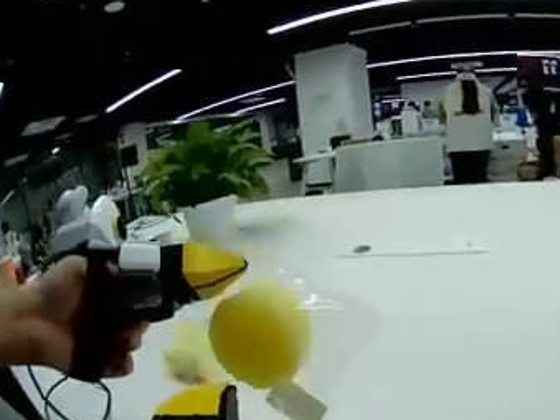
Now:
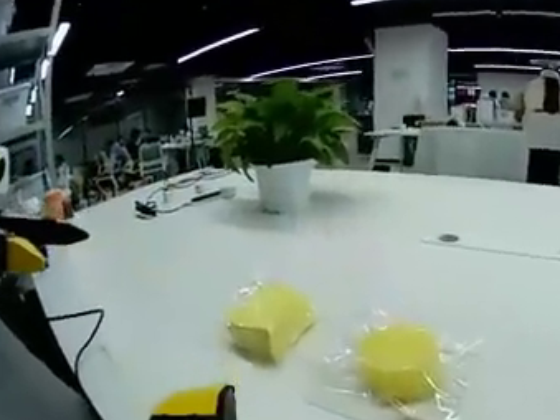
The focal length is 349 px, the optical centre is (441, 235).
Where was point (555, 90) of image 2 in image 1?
[473, 91]
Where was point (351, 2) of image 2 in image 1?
[267, 31]
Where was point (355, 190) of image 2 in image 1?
[278, 219]
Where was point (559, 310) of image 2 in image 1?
[466, 299]
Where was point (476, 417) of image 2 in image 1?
[384, 406]
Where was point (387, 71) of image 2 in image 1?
[310, 96]
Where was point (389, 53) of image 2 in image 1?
[310, 78]
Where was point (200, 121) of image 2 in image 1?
[134, 170]
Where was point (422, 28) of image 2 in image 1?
[340, 49]
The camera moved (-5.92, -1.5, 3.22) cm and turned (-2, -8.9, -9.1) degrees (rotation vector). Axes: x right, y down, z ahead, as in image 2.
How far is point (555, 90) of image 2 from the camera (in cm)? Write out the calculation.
Same point in image 1: (473, 91)
Lens distortion: too large to triangulate
Depth ≈ 243.0 cm
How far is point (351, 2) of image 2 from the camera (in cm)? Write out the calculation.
Same point in image 1: (267, 31)
Lens distortion: too large to triangulate
Depth ≈ 353.7 cm
